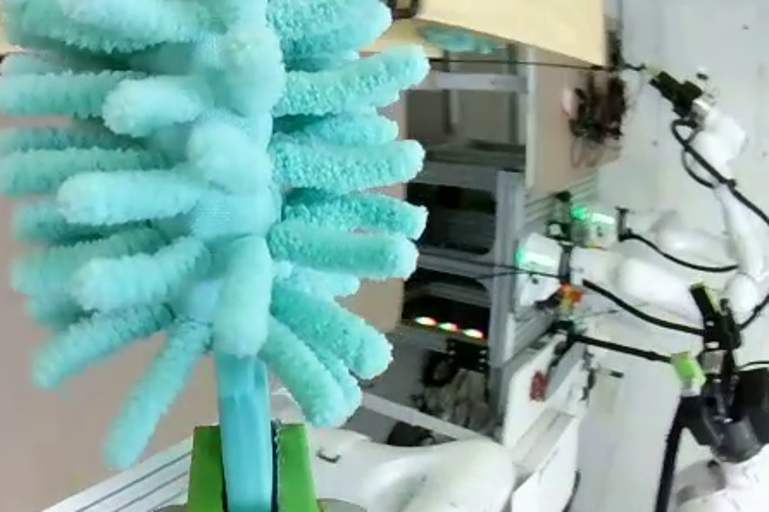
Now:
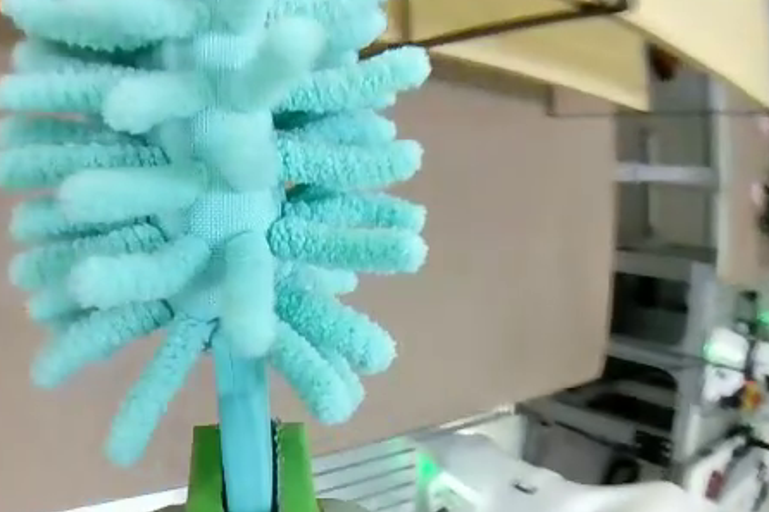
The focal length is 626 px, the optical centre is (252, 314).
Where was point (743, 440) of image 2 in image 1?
[565, 336]
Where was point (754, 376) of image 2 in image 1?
[571, 282]
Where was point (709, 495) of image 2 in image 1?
[534, 396]
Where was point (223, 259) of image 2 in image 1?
moved
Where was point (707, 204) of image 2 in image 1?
[514, 104]
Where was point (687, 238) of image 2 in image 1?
[492, 136]
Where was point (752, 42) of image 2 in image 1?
out of view
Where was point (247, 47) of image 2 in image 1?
moved
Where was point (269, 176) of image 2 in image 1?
moved
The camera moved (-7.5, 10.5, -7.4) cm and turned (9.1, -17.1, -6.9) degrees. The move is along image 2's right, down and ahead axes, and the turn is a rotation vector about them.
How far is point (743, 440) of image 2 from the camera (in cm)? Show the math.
In image 1: (565, 336)
Lens distortion: too large to triangulate
Estimated depth ≈ 173.9 cm
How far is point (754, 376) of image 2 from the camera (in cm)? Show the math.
In image 1: (571, 282)
Lens distortion: too large to triangulate
Estimated depth ≈ 140.0 cm
